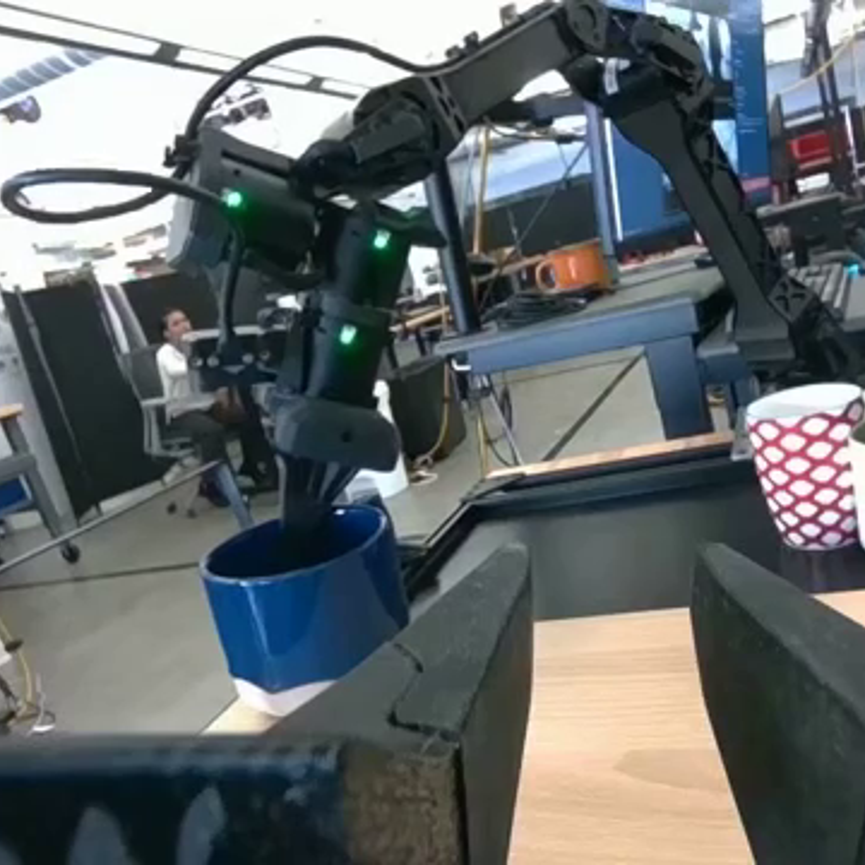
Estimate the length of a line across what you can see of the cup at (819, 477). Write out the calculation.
Real span: about 12.3 cm
Endpoints: (819, 385), (819, 549)
Apparent span = 549 - 385 = 164 px
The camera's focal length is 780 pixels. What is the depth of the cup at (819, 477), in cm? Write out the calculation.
Depth = focal length * real span / apparent span = 780 * 12.3 / 164 = 58.5 cm
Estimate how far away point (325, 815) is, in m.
0.036
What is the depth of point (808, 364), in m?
0.696
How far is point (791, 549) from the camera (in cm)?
57.5
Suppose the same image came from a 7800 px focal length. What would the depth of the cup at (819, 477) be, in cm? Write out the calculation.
Depth = focal length * real span / apparent span = 7800 * 12.3 / 164 = 585.0 cm
